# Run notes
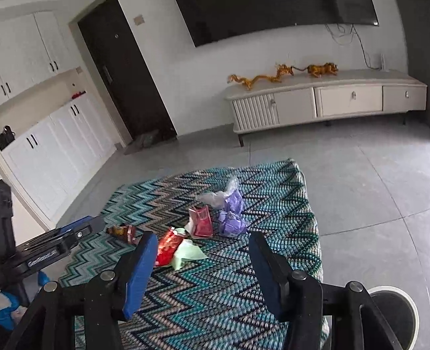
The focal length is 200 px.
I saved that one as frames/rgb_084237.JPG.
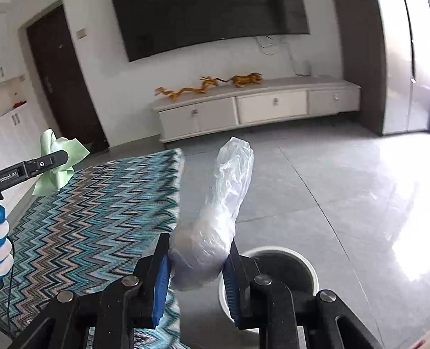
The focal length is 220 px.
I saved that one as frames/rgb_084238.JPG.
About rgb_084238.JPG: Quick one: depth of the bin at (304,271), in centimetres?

Roughly 51 cm from the viewpoint.

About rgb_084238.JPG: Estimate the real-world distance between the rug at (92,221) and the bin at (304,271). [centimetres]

Just about 57 cm.

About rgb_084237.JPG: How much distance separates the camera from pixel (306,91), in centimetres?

Approximately 121 cm.

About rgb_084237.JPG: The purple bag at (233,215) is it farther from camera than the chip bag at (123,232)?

Nope

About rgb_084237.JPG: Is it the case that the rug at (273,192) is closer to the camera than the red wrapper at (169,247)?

Nope

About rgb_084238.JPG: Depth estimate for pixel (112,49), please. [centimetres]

Estimated at 147 cm.

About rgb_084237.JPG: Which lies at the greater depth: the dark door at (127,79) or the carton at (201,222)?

The dark door, I'd say.

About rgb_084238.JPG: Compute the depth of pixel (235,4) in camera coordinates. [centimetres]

Somewhere near 134 cm.

